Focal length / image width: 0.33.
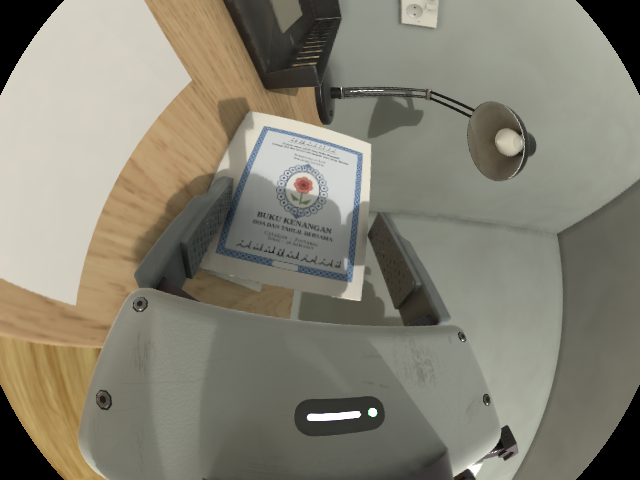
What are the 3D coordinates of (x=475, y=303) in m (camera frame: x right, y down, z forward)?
(0.936, 0.382, 0.994)

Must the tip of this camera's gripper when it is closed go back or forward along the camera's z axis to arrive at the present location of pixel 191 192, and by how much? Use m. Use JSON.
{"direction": "back", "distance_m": 0.018}

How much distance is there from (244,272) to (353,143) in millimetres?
151

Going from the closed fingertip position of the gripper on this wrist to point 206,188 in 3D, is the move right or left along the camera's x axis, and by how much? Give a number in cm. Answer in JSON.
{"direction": "left", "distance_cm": 7.6}

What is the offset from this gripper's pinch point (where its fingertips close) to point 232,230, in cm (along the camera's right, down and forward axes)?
(-4.9, 1.6, -1.0)

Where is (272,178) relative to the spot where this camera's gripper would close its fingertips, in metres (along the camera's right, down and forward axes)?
(-0.026, -0.024, 0.009)

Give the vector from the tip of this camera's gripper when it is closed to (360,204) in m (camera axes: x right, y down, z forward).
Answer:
(0.042, -0.006, 0.022)

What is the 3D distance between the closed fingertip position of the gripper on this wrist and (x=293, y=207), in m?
0.011

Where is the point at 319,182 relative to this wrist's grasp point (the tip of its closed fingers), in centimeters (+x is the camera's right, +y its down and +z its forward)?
(0.9, -2.3, 1.9)

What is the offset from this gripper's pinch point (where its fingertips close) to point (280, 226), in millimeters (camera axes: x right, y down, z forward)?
(-17, 13, 0)

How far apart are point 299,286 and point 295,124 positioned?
14.5 cm

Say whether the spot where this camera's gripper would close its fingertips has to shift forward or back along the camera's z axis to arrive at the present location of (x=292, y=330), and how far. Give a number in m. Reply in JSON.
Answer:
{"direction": "back", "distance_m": 0.099}

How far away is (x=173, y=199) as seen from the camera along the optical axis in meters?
0.111

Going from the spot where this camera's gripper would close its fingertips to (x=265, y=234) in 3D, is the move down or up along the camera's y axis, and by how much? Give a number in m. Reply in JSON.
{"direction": "down", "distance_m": 0.019}

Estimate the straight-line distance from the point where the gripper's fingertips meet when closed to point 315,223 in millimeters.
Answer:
14

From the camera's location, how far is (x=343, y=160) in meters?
0.177

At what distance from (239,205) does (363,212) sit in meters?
0.095

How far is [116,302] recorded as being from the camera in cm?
7.1

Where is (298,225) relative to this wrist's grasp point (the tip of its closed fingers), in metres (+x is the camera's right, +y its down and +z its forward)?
(-0.005, 0.012, 0.003)

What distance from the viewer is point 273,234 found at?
0.463ft
